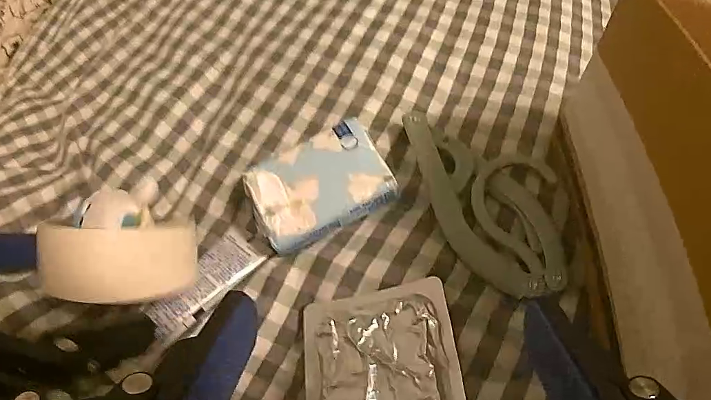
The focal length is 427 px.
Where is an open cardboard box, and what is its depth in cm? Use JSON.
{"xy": [702, 137], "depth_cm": 10.3}
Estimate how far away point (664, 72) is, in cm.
12.1
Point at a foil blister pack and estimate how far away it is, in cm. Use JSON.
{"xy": [386, 385], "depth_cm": 16.1}
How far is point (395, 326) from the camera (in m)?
0.178
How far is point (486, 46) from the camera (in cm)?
28.5
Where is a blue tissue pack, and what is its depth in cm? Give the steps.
Pixel: (324, 192)
Opposite edges: (255, 220), (380, 155)
Size in the image = √((380 − 255)² + (220 − 155)²) = 141 px
Physical size ≈ 7.2 cm
Distance from the camera = focal length × physical size / size in the image = 427 × 7.2 / 141 = 21.8 cm
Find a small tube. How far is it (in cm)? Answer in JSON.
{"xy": [213, 275], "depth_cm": 20.3}
